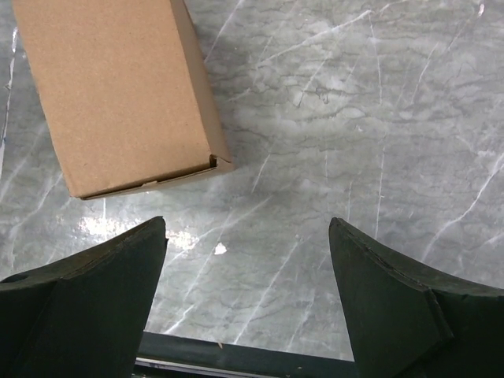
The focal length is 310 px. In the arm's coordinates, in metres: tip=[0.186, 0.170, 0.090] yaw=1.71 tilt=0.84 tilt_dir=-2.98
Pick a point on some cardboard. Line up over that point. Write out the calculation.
Cardboard: at (120, 72)
Spot straight below the gripper: (253, 207)
Gap right in the picture ≈ -0.049 m
Gap up in the picture ≈ 0.065 m
Picture right, in the arm's axes = (cos(yaw), sin(yaw)) = (cos(1.71), sin(1.71)) = (-0.139, 0.990)
Picture up, in the arm's axes = (-sin(yaw), cos(yaw)) = (-0.990, -0.139)
Move = gap right * picture right + gap up * picture up = -0.049 * (-0.139, 0.990) + 0.065 * (-0.990, -0.139) = (-0.058, -0.058) m
Goal = tip + move = (0.186, 0.170) + (-0.058, -0.058) = (0.128, 0.112) m
Distance to move = sqrt((-0.058)^2 + (-0.058)^2) = 0.082 m
Lined up already (within 0.02 m)? 0.082 >= 0.02, so no
